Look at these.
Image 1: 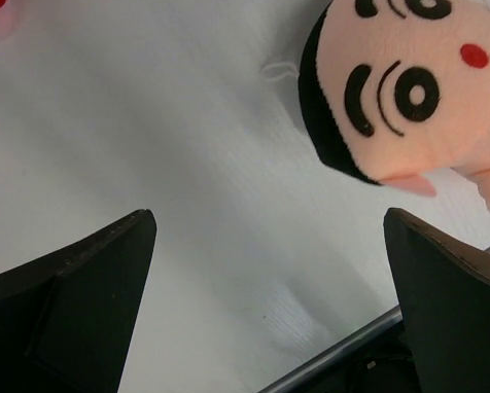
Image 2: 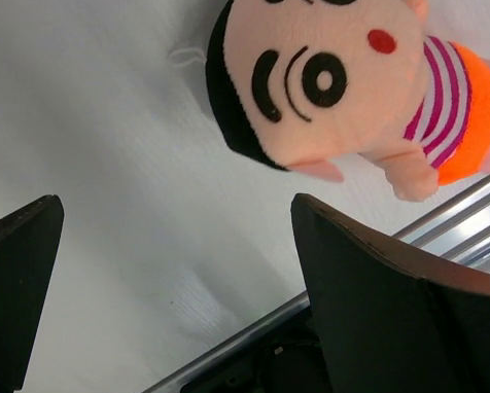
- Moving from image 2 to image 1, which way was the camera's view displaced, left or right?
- Left
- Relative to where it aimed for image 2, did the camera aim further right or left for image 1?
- Left
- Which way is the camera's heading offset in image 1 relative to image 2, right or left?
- Left
